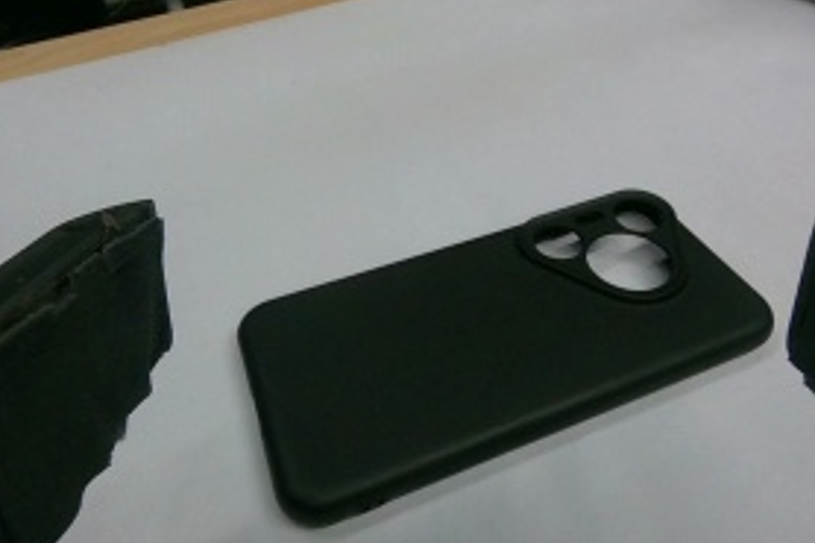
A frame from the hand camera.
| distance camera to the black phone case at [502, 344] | 19.7 cm. |
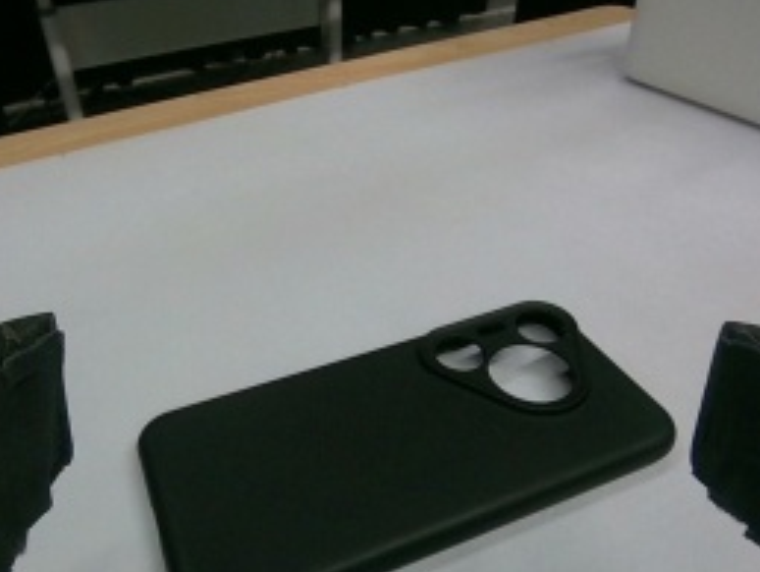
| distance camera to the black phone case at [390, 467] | 19.5 cm. |
